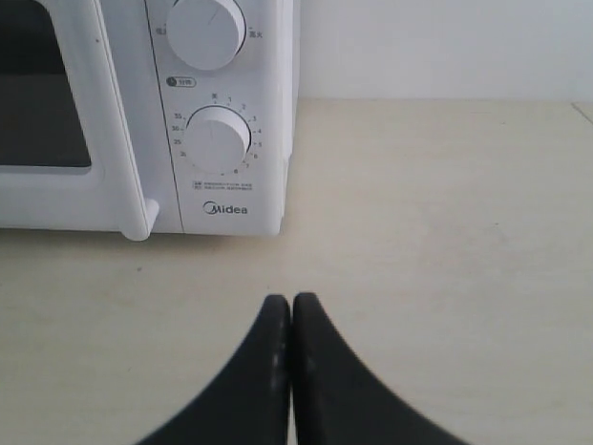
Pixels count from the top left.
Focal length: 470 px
Which is farther from the spot the photo was taken from, pixel (376, 194) or the dial panel at (197, 201)?
Pixel (376, 194)
Pixel (559, 423): more than 50 centimetres from the lens or not? (yes/no)
No
Depth to pixel (334, 340), please. Round it.
9 centimetres
Relative to the camera, is pixel (401, 171) nearer than pixel (119, 144)? (yes/no)
No
Say which is nearer to the lens: pixel (157, 315) or pixel (145, 249).
Pixel (157, 315)
Now find how far pixel (145, 249) is from pixel (157, 315). Round it.
8 centimetres
Using depth, how far is pixel (559, 423) from the dial panel at (197, 201)? Round it.
28 centimetres
